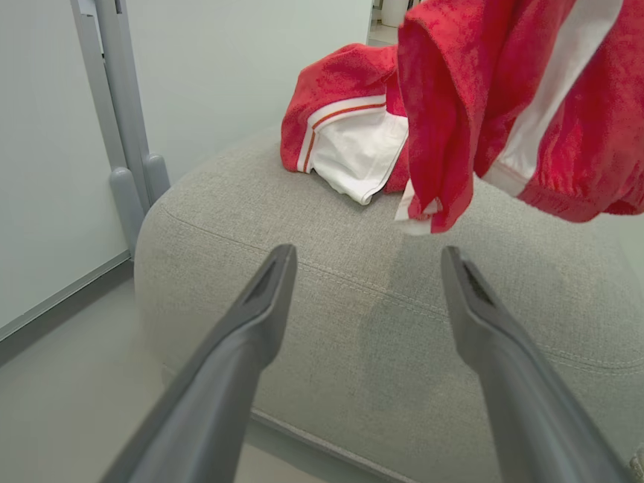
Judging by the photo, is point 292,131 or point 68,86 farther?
point 68,86

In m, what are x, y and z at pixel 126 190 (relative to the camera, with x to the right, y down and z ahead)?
(-0.328, -0.086, 0.644)

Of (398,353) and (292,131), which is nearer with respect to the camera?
(398,353)

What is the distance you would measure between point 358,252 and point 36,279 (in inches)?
20.35

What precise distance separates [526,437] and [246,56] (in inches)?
34.77

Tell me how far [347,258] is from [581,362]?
21.1 centimetres

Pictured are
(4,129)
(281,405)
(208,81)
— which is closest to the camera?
(281,405)

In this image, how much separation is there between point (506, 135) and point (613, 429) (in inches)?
10.59

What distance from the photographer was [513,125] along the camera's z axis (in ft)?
0.56

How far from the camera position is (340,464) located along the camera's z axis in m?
0.50

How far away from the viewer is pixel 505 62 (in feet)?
0.51

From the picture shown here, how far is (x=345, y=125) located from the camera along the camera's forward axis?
35.6 cm

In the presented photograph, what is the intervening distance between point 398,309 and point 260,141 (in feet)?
1.00

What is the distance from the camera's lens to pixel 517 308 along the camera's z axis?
0.963 ft

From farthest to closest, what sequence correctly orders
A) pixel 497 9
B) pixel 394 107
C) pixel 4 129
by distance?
pixel 4 129, pixel 394 107, pixel 497 9

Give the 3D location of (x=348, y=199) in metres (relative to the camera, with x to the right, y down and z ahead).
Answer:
(0.028, -0.045, 0.380)

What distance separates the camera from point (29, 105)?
0.48m

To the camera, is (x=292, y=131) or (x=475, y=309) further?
(x=292, y=131)

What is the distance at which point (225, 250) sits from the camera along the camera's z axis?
35.9 centimetres

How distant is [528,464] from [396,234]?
0.965 feet

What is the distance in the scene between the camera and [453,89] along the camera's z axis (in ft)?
0.53

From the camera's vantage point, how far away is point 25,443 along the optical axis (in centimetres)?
49.3

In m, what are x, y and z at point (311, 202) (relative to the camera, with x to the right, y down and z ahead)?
(-0.009, -0.040, 0.375)
